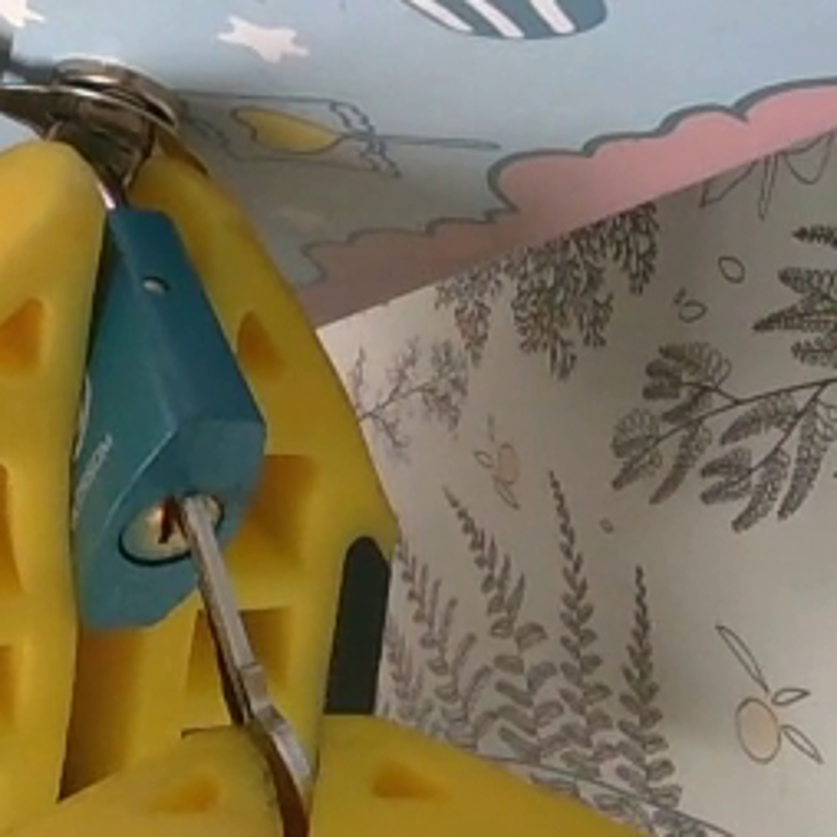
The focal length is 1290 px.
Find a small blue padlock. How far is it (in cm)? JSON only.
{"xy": [173, 426], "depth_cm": 9.2}
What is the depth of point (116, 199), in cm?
10.6
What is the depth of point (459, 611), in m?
0.246
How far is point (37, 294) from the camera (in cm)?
9.8
